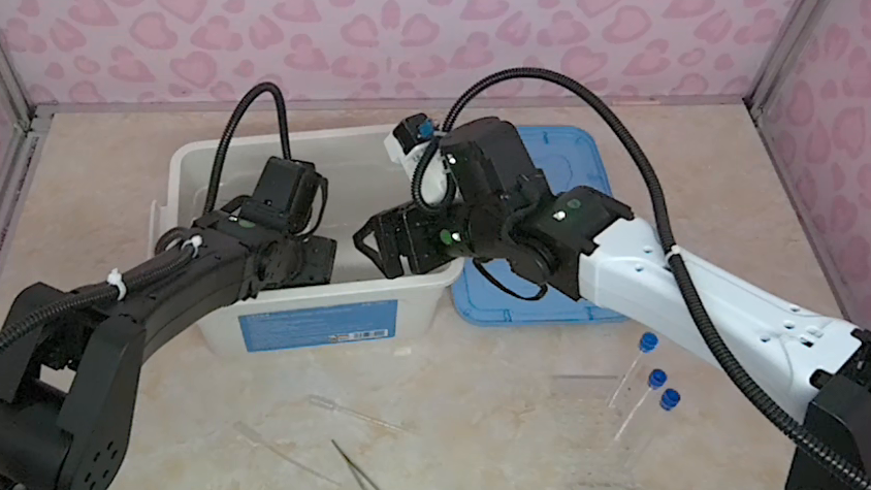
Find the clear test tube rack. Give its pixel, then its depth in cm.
(618, 478), 85.8 cm
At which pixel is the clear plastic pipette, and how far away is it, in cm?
(317, 399), 92.3 cm
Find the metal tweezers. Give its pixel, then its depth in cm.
(356, 470), 86.8 cm
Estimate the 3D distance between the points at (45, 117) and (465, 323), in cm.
74.6
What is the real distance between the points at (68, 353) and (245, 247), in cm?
18.0
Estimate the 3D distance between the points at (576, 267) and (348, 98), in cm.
72.3
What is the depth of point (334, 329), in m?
0.917
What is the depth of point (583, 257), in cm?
58.0
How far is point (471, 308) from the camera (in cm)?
99.2
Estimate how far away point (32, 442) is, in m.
0.490
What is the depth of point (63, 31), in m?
1.156
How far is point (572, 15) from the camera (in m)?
1.148
